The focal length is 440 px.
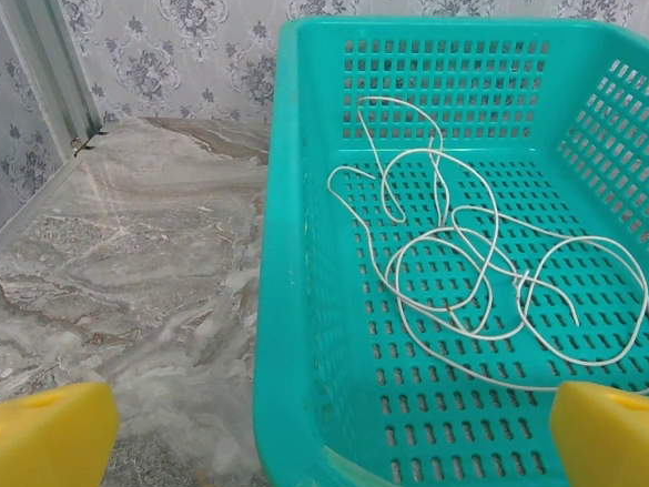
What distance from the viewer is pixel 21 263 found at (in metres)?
0.28

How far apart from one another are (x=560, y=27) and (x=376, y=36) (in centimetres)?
12.7

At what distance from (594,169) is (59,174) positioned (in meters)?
0.45

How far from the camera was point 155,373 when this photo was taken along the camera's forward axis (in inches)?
8.67

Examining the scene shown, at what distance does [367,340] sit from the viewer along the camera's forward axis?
231 millimetres

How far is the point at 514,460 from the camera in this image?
18.7 cm

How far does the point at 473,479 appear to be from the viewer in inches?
7.13

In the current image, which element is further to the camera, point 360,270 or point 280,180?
point 360,270

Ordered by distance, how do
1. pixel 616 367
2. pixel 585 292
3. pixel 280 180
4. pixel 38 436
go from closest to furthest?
pixel 38 436
pixel 280 180
pixel 616 367
pixel 585 292

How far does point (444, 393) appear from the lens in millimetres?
210

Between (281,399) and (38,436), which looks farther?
(281,399)

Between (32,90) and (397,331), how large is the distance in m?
0.41

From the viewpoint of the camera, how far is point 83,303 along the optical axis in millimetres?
253

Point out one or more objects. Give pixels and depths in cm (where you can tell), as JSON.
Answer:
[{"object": "teal basket", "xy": [282, 312], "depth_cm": 12.2}, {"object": "whitish cable", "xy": [483, 274]}]

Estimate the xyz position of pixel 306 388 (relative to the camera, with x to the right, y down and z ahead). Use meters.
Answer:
(-0.004, 0.035, 0.106)

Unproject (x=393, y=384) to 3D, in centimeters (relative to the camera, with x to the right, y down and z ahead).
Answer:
(3.4, 6.9, 21.3)

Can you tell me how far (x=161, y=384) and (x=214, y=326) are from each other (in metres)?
0.04

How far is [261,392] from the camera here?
0.10m
